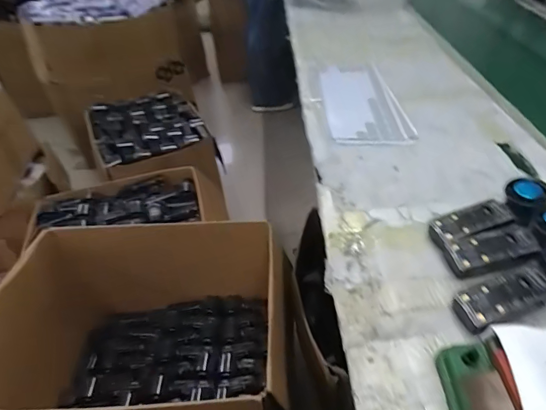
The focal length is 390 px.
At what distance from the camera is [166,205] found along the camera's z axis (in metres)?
1.412

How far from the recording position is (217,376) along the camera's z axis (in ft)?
3.355

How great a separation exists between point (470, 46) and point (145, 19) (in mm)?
1293

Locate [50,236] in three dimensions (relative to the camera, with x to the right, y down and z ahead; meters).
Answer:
(-0.555, 0.079, 1.035)

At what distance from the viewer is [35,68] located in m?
2.044

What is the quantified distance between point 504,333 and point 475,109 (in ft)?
1.691

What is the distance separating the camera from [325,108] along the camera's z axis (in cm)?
75.8

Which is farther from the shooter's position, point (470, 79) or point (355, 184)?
point (470, 79)

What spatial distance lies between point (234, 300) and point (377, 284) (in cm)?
80.1

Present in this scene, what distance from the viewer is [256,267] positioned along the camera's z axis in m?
1.135

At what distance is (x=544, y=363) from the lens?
32.9 cm

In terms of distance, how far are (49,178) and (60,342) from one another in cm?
64.3

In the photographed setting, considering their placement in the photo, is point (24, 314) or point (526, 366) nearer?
point (526, 366)

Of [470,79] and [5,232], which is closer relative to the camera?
[470,79]

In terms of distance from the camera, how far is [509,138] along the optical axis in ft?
2.137

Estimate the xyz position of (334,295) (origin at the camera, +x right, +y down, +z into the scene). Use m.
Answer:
(0.076, 0.110, 0.468)

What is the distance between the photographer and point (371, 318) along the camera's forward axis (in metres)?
0.422

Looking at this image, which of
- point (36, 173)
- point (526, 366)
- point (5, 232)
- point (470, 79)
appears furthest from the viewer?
point (36, 173)

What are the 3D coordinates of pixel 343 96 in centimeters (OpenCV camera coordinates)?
(14.8, -22.5, 80.1)

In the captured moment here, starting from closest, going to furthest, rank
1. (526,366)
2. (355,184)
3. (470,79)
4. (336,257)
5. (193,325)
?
(526,366) → (336,257) → (355,184) → (470,79) → (193,325)

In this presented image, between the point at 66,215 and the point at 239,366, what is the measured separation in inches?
31.72

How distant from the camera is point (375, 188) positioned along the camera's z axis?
1.943 feet
